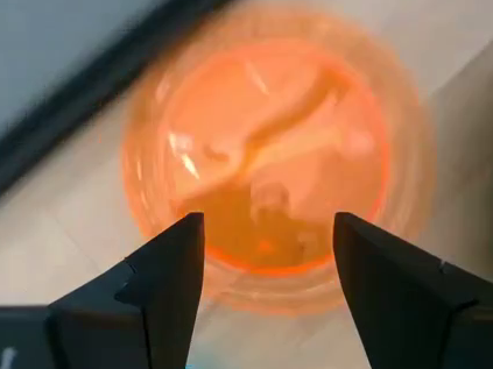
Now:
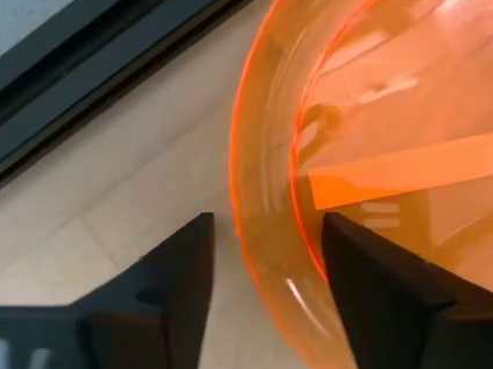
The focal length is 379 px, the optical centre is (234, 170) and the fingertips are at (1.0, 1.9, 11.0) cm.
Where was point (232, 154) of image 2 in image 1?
[120, 179]
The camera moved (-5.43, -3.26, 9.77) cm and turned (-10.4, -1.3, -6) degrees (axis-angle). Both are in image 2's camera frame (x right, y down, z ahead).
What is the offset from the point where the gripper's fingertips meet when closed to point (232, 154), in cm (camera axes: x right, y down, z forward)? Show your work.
Same point in image 1: (120, 179)
Lens distortion: small
Corrected for the turn = (120, 179) rotated by (10.4, 1.3, 6) degrees = (131, 98)
Disparity in x = 131 - 232 = -101 px
Pixels from centre = 131 - 234 = -103 px
Depth = (focal length * move right - pixels from centre * move ahead) / disparity = (379 * (-5.43) - (-103) * 9.77) / (-101) = (-2057.97 - (-1006.31)) / (-101) = -1051.66 / (-101) = 10.4 cm
Right of the camera = (x - centre x) * depth / focal length = (232 - 234) * 10.4 / 379 = -0.1 cm
Down from the camera = (y - centre y) * depth / focal length = (154 - 170) * 10.4 / 379 = -0.4 cm
From the fingertips = (right, down, depth) - fingertips = (-0.1, -0.4, 10.4) - (1.0, 1.9, 11.0) = (-1.1, -2.3, -0.6) cm
Between the fingers? no
